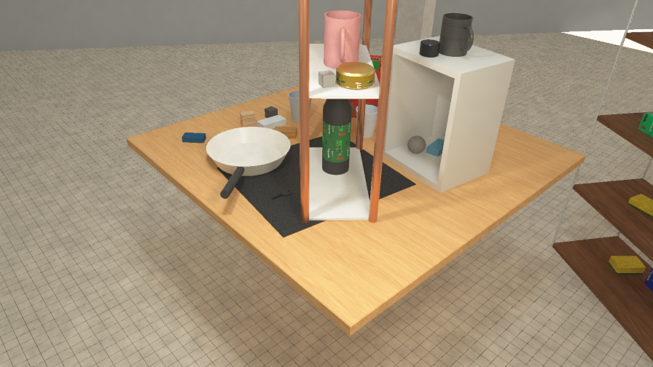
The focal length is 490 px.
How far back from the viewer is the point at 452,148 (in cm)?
123.8

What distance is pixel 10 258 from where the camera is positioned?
78.34 inches

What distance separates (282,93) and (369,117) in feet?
1.561

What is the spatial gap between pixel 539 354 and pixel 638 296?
0.533 metres

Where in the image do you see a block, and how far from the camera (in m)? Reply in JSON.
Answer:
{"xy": [287, 131], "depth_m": 1.538}

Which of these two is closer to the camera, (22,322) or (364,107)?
(364,107)

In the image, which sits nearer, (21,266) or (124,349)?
(124,349)

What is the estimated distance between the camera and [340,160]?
133.0cm

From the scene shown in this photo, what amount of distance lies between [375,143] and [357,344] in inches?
34.24

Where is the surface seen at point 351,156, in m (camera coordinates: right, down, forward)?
(0.074, -0.081, 1.443)

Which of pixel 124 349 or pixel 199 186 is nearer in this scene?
pixel 199 186

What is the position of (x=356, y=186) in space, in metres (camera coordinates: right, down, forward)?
(0.079, 0.007, 1.307)

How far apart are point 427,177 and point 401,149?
0.164 metres

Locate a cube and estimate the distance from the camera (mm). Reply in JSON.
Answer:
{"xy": [326, 79], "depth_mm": 1038}

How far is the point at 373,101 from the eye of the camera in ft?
5.380

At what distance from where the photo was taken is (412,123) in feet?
4.804

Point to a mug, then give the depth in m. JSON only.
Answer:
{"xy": [456, 34], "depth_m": 1.198}

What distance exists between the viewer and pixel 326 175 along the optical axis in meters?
1.348

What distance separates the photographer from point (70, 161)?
2.652 m

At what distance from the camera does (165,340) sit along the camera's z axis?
1.663m
